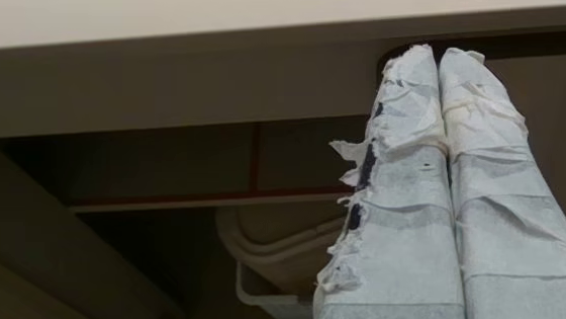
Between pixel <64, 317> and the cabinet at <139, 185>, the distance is 6 in.
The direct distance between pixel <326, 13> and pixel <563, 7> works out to 4 in.
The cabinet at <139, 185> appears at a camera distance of 31 in.
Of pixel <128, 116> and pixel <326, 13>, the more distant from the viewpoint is pixel <128, 116>.
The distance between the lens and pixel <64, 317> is 30 in.
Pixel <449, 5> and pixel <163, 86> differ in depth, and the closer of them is pixel <449, 5>.
